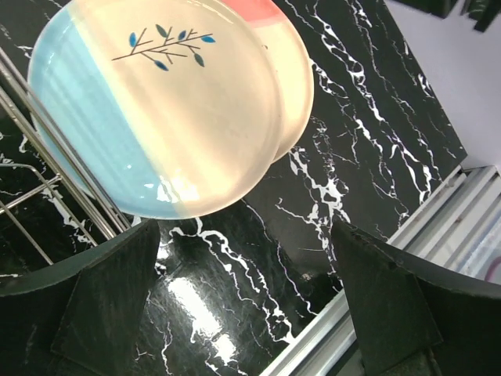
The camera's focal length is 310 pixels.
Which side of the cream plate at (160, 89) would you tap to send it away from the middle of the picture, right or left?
right
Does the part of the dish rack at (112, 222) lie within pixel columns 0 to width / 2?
yes
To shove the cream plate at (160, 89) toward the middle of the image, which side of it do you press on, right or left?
left
